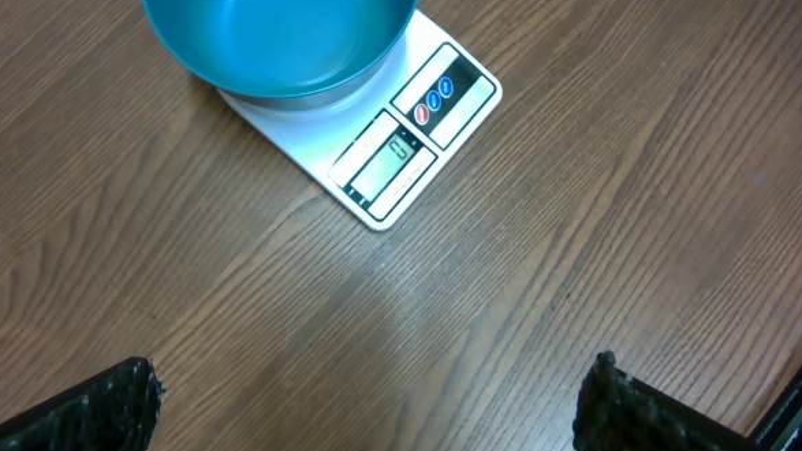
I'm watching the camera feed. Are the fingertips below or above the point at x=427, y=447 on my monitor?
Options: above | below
above

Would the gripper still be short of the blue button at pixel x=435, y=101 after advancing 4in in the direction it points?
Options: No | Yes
Yes

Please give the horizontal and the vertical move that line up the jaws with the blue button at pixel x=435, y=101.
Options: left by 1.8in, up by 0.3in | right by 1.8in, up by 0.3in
right by 1.8in, up by 0.3in

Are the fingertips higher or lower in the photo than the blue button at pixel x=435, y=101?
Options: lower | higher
lower

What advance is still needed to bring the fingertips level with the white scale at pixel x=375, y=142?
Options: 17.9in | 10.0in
10.0in

